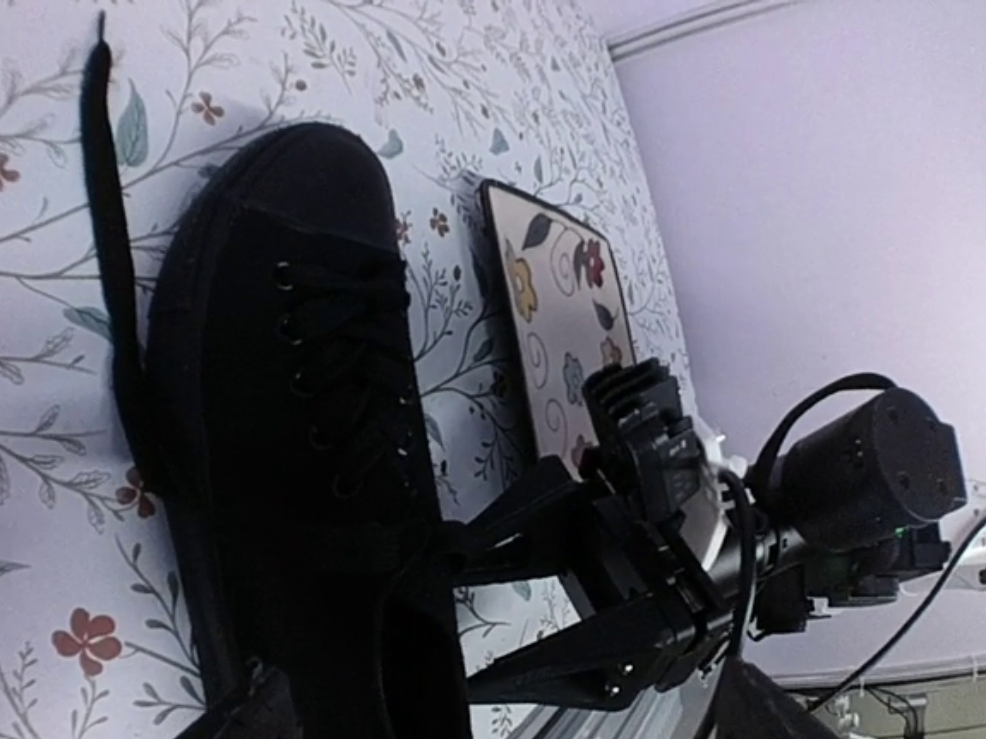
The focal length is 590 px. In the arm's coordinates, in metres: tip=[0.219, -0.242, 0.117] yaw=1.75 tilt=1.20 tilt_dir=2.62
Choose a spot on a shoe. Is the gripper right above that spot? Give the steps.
Shoe: pixel (275, 427)
Where the gripper would land: (213, 650)
Gap right in the picture ≈ -0.002 m
Gap up in the picture ≈ 0.061 m
Picture right, in the arm's axes = (cos(yaw), sin(yaw)) = (cos(1.75), sin(1.75)) = (-0.178, 0.984)
Picture up, in the arm's axes = (-sin(yaw), cos(yaw)) = (-0.984, -0.178)
Move = gap right × picture right + gap up × picture up = -0.002 × (-0.178, 0.984) + 0.061 × (-0.984, -0.178) = (-0.060, -0.013) m
Target = tip + move = (0.219, -0.242) + (-0.060, -0.013) = (0.159, -0.255) m
Length of the move = √((-0.060)² + (-0.013)²) = 0.061 m
Lined up (within 0.02 m)? 0.061 ≥ 0.02, so no
